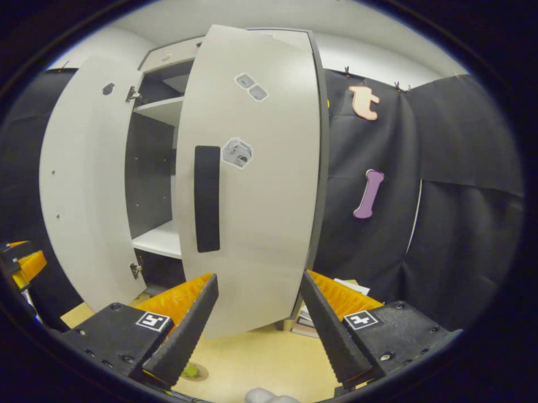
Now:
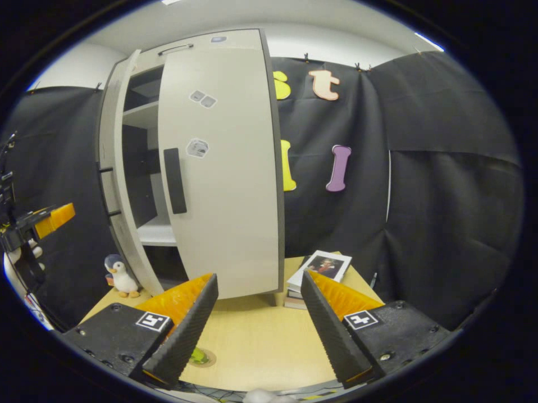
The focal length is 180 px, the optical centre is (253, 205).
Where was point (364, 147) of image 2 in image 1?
[397, 174]
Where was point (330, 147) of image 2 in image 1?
[364, 171]
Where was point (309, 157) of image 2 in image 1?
[341, 179]
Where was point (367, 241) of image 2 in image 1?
[383, 272]
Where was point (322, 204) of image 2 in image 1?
[347, 230]
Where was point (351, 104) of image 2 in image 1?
[389, 126]
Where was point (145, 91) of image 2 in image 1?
[177, 84]
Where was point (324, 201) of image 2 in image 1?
[349, 227]
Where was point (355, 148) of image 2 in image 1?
[388, 174]
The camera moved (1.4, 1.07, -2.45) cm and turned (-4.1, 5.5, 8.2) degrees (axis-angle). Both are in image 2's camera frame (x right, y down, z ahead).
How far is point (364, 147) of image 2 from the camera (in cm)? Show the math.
Match in image 1: (397, 174)
Lens distortion: too large to triangulate
Estimated depth: about 35.5 cm
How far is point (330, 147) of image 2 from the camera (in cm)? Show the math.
Match in image 1: (364, 171)
Lens distortion: too large to triangulate
Estimated depth: about 36.3 cm
